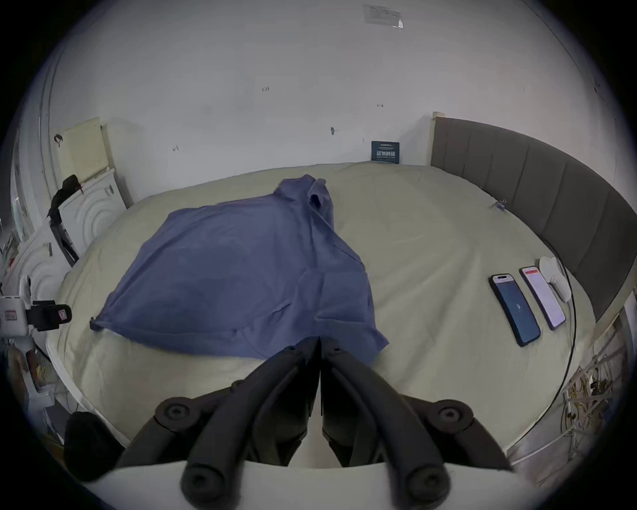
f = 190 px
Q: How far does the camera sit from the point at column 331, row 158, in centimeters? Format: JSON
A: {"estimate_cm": 98.3}
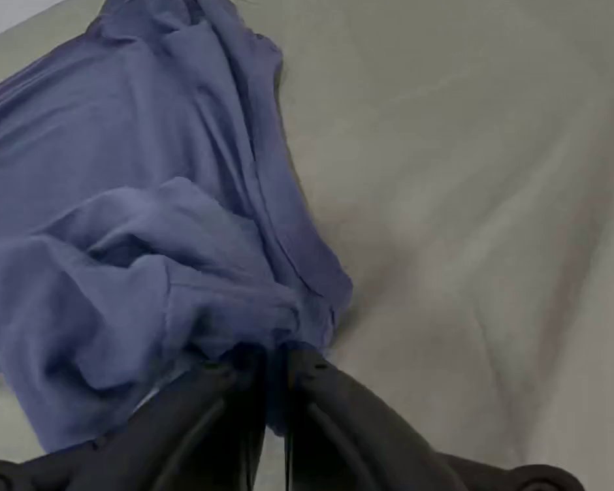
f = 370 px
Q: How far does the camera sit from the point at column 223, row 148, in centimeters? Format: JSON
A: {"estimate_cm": 21.4}
